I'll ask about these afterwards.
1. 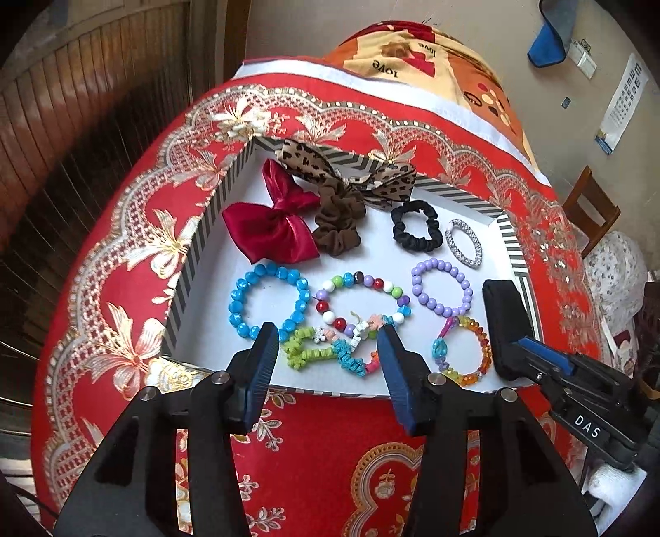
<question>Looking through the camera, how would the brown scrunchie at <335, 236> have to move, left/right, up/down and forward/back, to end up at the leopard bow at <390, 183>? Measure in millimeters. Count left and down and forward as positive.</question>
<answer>(-58, -60, +33)</answer>
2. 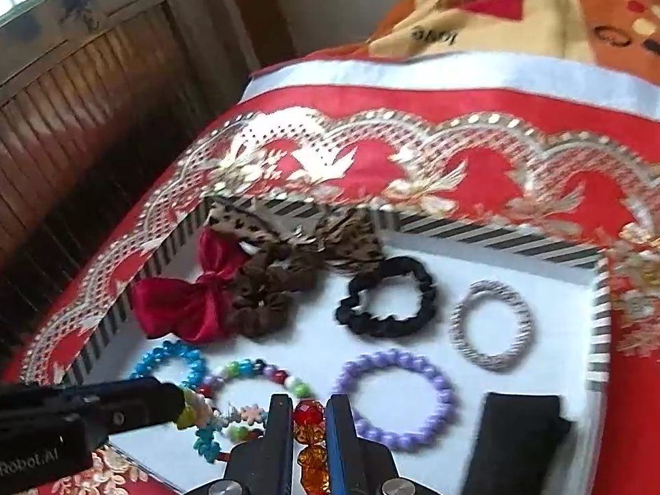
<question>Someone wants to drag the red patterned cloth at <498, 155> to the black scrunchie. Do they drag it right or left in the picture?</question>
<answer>left</answer>
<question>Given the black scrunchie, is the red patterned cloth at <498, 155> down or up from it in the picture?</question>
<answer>up</answer>
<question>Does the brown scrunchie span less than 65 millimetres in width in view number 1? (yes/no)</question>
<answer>yes</answer>
